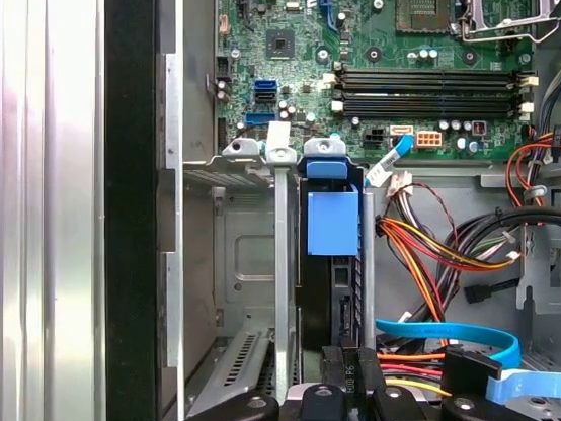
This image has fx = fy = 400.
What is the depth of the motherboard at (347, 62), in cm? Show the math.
Real size ≈ 24.1 cm
Opposite edges: (217, 62), (531, 62)
Apparent size = 531 − 217 = 314 px
Distance from the camera = focal length × real size / apparent size = 400 × 24.1 / 314 = 30.7 cm
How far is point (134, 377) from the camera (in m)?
0.15
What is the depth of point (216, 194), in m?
0.31
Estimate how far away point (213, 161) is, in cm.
16.4
